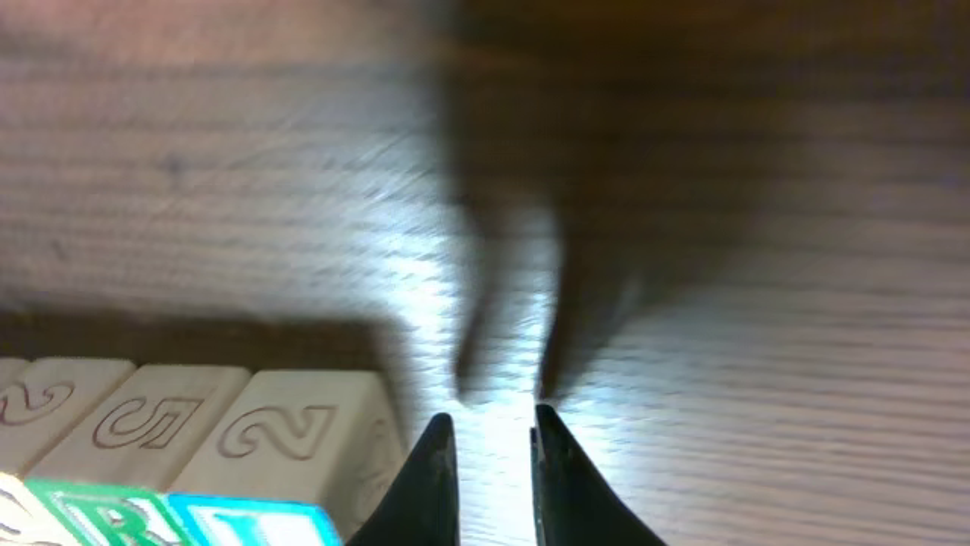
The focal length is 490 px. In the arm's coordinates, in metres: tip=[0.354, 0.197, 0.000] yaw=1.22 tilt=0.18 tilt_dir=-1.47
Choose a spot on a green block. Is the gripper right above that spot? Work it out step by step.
Green block: pixel (112, 514)
Spot straight below the gripper: (487, 414)
Offset right in the image: about -0.067 m
Offset up in the image: about -0.007 m
Image right, in the arm's axes = (cos(yaw), sin(yaw)) = (cos(1.22), sin(1.22)) = (0.344, 0.939)
Image up, in the arm's axes = (-sin(yaw), cos(yaw)) = (-0.939, 0.344)
Move = offset right * image right + offset up * image up = -0.067 * (0.344, 0.939) + (-0.007) * (-0.939, 0.344) = (-0.016, -0.065) m
New position = tip + move = (0.354, 0.197) + (-0.016, -0.065) = (0.338, 0.132) m
Distance to move = sqrt((-0.016)^2 + (-0.065)^2) = 0.067 m
Lined up (within 0.02 m)? 0.067 >= 0.02, so no
